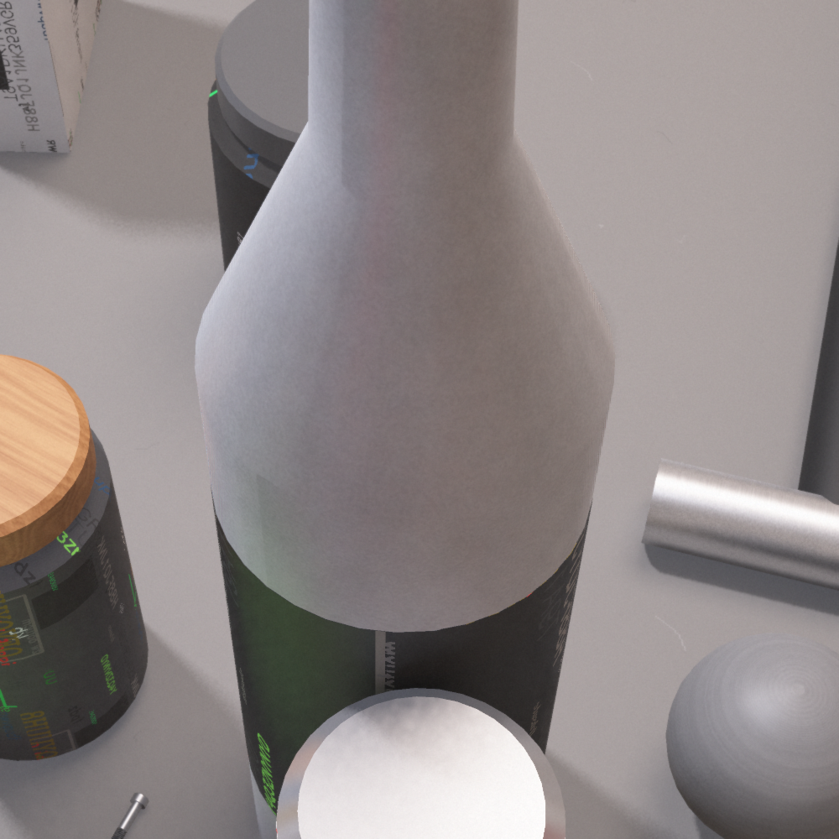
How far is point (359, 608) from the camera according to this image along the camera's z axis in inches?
11.17

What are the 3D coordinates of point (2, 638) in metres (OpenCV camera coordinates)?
(-0.100, 0.053, 0.378)

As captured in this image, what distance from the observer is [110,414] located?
1.674 feet

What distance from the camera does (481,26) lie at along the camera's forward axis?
21.4cm

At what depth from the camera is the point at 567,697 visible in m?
0.450

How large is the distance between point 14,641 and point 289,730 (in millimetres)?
84

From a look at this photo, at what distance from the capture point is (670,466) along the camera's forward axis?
470mm

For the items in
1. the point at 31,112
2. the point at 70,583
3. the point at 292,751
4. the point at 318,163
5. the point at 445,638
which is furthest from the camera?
the point at 31,112

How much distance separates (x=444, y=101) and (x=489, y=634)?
0.115 metres

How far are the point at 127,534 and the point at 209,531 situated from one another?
2.5 centimetres

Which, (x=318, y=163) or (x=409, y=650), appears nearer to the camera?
(x=318, y=163)

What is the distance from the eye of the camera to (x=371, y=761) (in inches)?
11.41

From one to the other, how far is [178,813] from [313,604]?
16.1 centimetres

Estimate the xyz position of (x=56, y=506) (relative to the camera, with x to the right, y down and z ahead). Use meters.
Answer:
(-0.083, 0.020, 0.358)

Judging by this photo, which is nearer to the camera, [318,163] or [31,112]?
[318,163]

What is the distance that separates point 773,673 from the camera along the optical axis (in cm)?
39.2

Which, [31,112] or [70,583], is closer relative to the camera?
[70,583]

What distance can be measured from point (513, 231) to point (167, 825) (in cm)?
24.0

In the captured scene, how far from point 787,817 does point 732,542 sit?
98mm

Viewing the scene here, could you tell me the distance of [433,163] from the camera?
229 mm

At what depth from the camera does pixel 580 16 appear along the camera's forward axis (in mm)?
646

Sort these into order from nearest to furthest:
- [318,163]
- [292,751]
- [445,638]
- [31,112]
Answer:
[318,163], [445,638], [292,751], [31,112]

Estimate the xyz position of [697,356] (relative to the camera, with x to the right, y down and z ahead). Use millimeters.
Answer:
(94, -21, 532)
